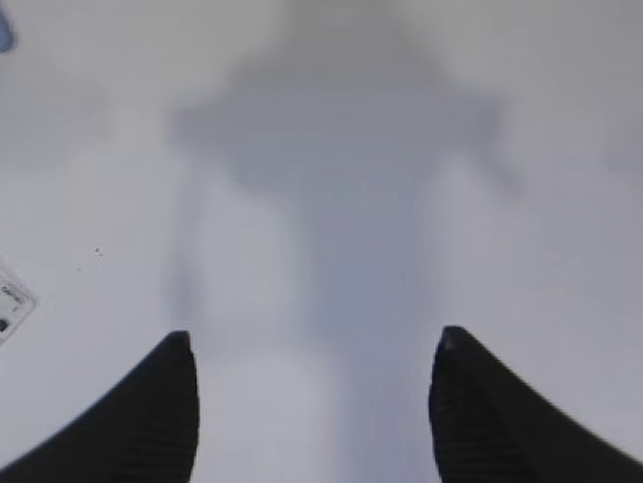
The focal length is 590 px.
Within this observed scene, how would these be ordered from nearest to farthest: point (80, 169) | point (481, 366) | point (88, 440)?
point (88, 440) < point (481, 366) < point (80, 169)

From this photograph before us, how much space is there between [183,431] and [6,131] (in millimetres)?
245

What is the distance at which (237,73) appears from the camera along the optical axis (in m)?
0.296

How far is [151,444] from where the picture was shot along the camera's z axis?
0.088 meters

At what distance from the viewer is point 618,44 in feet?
0.980

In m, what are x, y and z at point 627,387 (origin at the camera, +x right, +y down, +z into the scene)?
(0.155, 0.073, 0.305)

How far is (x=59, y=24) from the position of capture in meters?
0.293

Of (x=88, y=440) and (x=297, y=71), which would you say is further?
(x=297, y=71)

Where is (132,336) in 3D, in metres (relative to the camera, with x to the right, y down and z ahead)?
(-0.095, 0.047, 0.299)

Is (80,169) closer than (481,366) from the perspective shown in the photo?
No

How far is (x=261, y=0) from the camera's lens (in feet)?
0.967

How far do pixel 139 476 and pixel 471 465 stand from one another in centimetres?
5.1

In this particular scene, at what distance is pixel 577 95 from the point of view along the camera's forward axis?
299 millimetres

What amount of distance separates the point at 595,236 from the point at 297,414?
0.176 meters

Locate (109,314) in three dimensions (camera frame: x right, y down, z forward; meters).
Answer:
(-0.106, 0.036, 0.298)

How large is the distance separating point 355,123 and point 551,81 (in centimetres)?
10.1

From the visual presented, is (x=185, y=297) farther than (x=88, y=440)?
Yes

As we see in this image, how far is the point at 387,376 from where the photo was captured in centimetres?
30.3

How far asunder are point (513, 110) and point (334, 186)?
3.86 inches

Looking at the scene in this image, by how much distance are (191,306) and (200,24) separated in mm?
141

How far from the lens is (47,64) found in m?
0.293

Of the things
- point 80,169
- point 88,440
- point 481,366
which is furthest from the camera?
point 80,169

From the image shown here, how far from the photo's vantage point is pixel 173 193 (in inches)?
11.69
